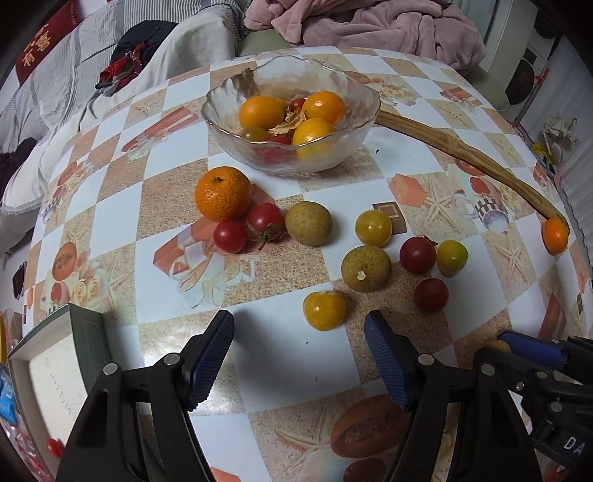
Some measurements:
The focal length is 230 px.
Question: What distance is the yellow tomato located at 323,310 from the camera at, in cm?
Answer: 10.8 cm

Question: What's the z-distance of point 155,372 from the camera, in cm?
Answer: 6.2 cm

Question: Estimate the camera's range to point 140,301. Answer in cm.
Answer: 12.7 cm

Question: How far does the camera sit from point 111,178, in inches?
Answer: 6.8 in

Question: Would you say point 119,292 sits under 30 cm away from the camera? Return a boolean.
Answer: True

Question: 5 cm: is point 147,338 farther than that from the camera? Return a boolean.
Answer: True

